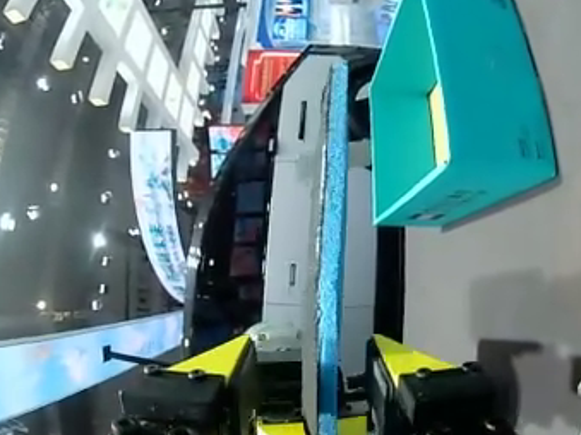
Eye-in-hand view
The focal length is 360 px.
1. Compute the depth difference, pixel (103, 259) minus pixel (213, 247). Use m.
3.24 m
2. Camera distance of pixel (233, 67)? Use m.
6.84 m
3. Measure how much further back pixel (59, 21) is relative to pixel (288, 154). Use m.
1.71 m
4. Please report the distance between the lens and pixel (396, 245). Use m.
2.60 m
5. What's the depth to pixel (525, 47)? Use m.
0.34 m
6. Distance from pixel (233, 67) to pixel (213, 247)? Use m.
5.22 m
